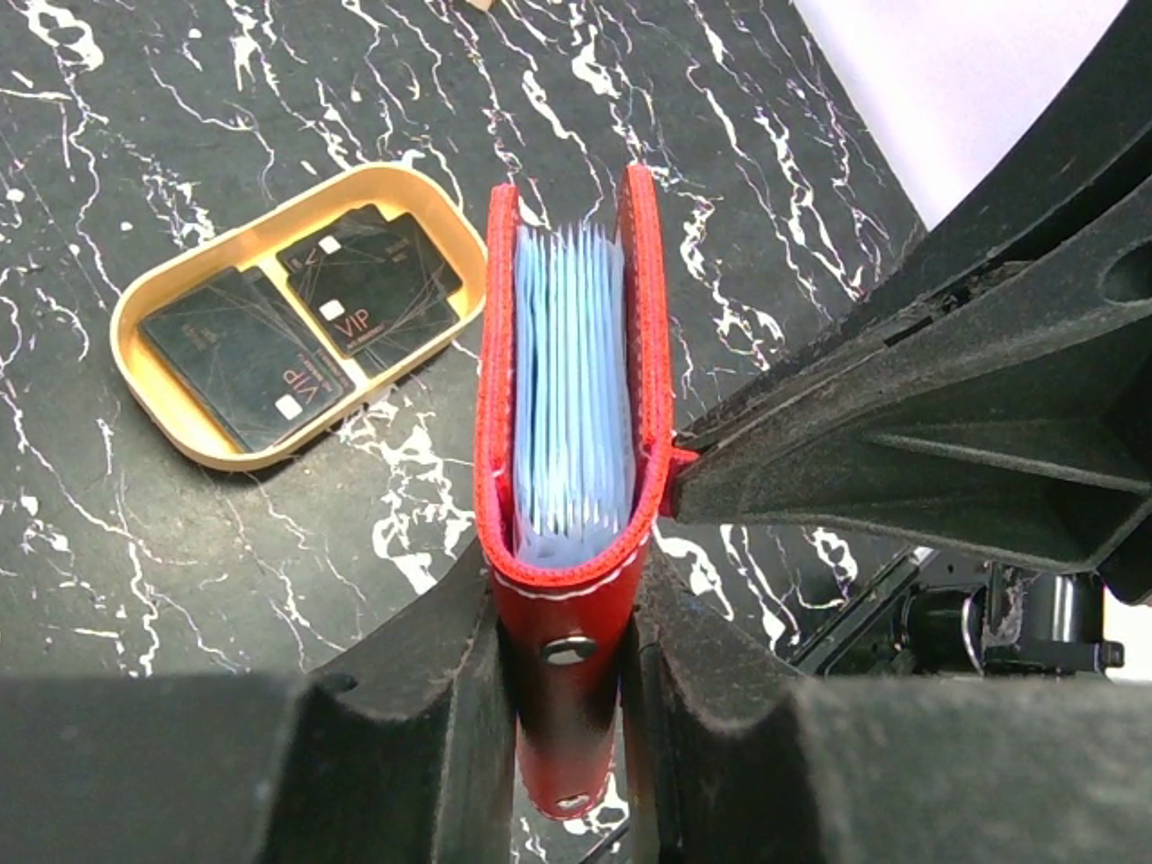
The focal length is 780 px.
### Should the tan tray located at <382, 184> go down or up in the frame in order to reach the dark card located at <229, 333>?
down

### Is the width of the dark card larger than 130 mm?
no

